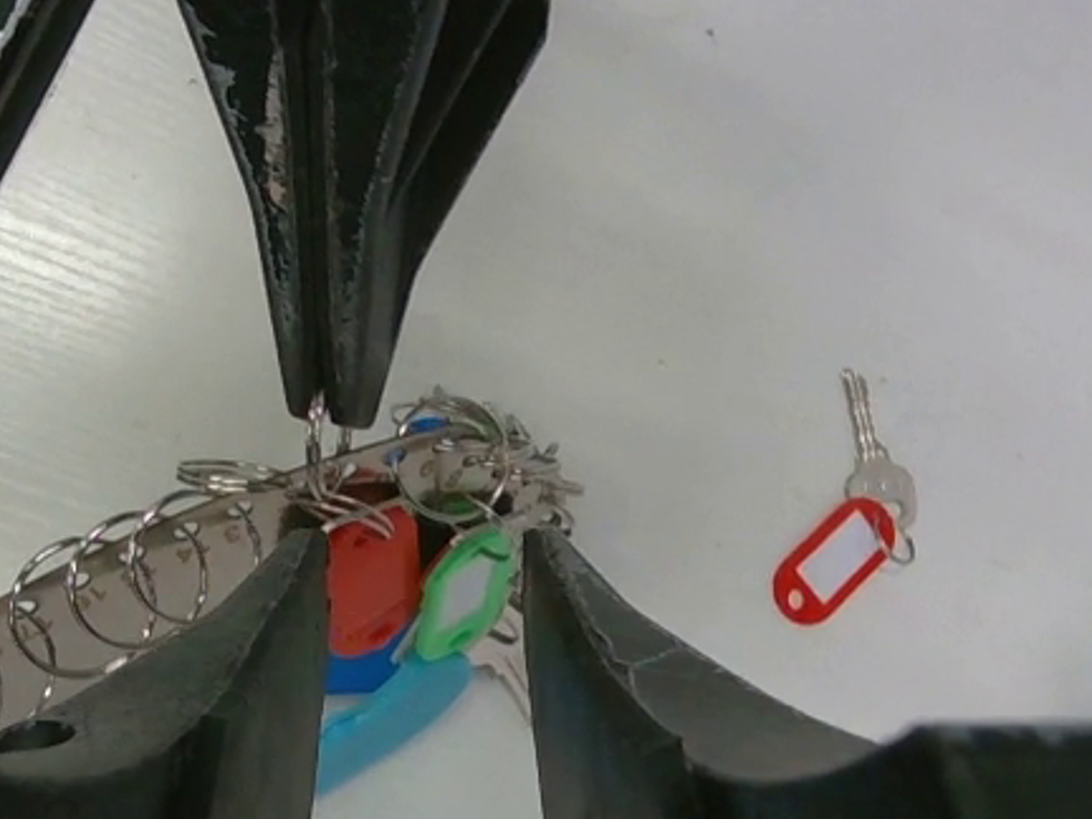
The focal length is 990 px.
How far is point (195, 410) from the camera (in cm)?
26.1
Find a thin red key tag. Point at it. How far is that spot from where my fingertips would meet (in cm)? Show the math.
Where the fingertips would meet: pixel (427, 547), depth ≈ 14.9 cm
Thin red key tag: pixel (848, 547), depth ≈ 30.5 cm
Forward = object depth − fingertip depth = 30.5 − 14.9 = 15.6 cm
Right of the fingertips ≈ 12.9 cm
Down from the fingertips ≈ 1.8 cm
Total distance = √(forward² + right² + down²) = √(15.6² + 12.9² + 1.8²) = 20.3 cm
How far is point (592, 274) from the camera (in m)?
0.30
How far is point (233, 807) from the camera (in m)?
0.07
